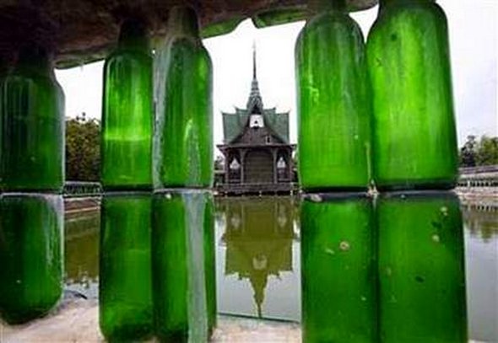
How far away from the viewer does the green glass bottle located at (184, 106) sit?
76.4 centimeters
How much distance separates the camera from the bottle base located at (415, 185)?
74.6 centimeters
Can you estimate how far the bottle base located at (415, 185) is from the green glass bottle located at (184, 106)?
26.1 centimeters
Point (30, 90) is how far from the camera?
78.6 centimeters
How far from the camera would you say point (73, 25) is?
77.9 centimeters
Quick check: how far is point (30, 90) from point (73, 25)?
8.7 centimeters
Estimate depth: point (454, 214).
74.6 centimeters
